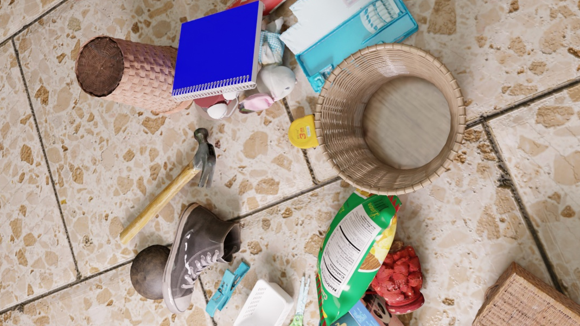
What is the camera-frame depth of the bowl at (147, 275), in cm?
109.8
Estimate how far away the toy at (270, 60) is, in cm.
98.9
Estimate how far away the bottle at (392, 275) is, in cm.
88.1
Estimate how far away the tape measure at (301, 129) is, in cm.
97.9
